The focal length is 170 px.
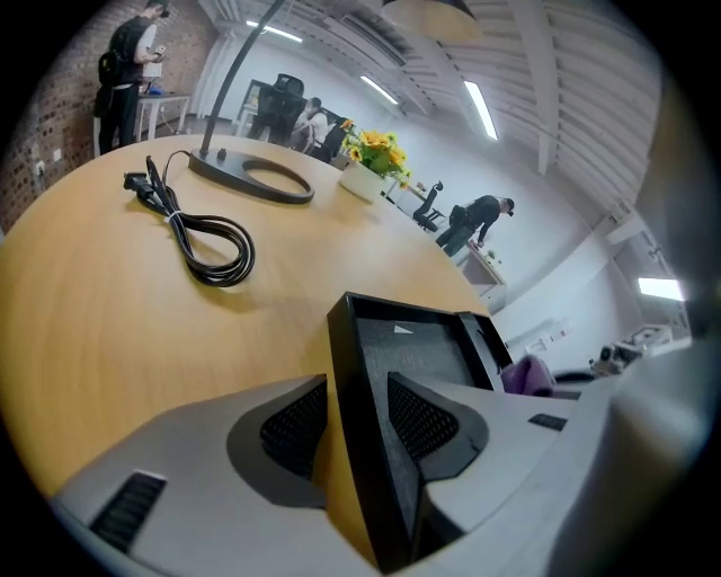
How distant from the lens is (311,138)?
1490 mm

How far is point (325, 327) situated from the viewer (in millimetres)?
139

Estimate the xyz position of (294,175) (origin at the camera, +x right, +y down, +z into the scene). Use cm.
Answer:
(-12.8, -21.8, 28.8)

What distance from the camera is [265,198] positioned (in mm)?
203

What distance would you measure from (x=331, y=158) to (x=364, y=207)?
8.587 ft

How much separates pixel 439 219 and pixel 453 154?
1.541m

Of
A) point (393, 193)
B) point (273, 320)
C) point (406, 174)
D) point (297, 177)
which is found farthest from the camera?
point (393, 193)

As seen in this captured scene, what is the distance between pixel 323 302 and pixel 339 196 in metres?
0.300

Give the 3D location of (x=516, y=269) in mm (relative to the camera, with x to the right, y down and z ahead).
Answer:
(2675, -276, 2299)

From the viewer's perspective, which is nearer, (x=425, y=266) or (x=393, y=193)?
(x=425, y=266)

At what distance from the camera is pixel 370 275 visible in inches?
8.77

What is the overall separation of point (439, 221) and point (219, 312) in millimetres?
3822

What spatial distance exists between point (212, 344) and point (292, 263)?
0.101m

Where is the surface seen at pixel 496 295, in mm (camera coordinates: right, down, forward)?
(2336, 168, 2463)

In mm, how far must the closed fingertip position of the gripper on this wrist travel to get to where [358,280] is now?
112

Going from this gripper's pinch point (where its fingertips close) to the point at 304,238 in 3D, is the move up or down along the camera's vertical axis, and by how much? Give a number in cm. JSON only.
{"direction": "up", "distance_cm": 11.1}

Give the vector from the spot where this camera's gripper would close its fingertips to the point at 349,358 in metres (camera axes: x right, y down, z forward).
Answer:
(-0.015, 0.000, 0.009)

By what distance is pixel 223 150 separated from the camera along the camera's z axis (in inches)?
6.82

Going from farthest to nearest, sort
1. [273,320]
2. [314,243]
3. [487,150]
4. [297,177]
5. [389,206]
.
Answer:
[487,150]
[389,206]
[297,177]
[314,243]
[273,320]

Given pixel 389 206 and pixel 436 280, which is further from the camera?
pixel 389 206

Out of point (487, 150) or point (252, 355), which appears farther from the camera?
point (487, 150)

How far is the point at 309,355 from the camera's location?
0.382 ft

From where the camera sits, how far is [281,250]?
164 millimetres

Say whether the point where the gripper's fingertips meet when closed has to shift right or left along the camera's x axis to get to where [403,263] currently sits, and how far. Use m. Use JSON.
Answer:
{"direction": "right", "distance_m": 0.075}

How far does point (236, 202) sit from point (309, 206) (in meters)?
0.113

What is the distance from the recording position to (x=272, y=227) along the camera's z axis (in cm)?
17.7

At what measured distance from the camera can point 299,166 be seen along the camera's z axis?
364 millimetres
